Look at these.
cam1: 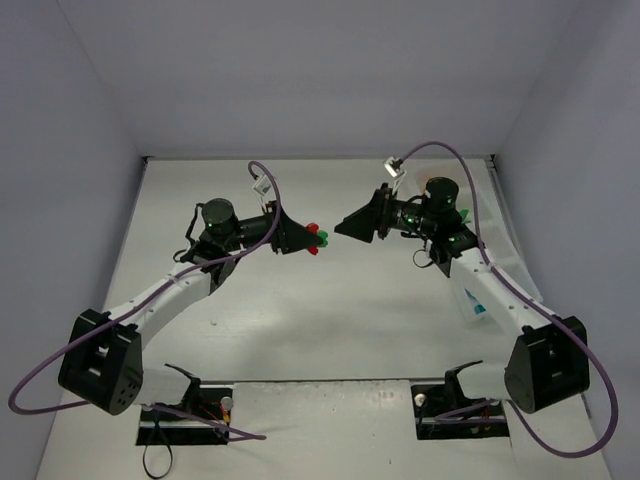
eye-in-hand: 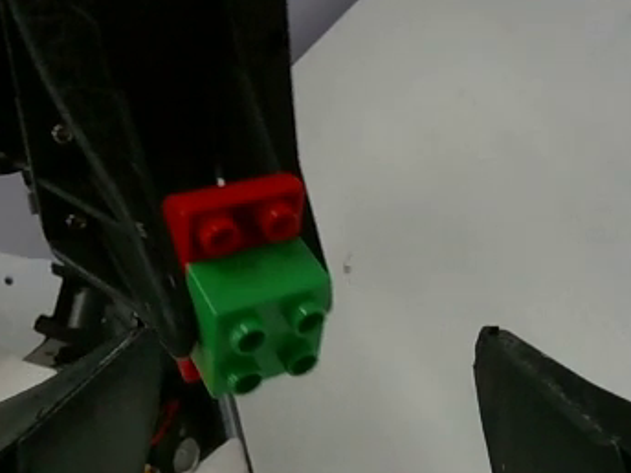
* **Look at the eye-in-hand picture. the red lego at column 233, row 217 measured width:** 17 mm
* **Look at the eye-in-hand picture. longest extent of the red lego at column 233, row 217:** 34 mm
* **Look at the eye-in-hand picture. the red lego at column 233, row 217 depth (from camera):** 176 mm
